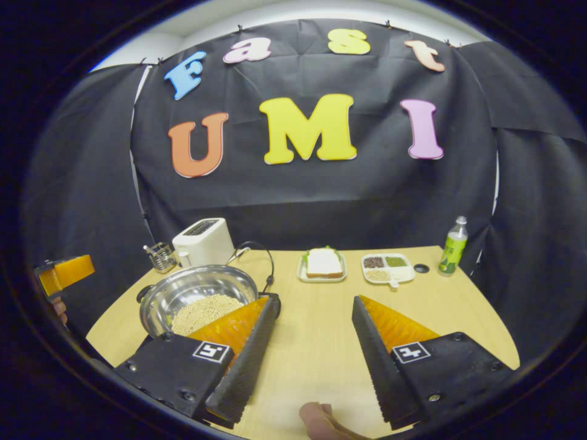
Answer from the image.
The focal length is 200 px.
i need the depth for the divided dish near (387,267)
~57 cm
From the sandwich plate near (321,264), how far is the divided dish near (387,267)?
~22 cm
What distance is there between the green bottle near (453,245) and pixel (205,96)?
~112 cm
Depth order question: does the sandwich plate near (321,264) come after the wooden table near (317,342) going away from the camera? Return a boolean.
true
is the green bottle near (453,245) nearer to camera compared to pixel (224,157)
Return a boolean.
true
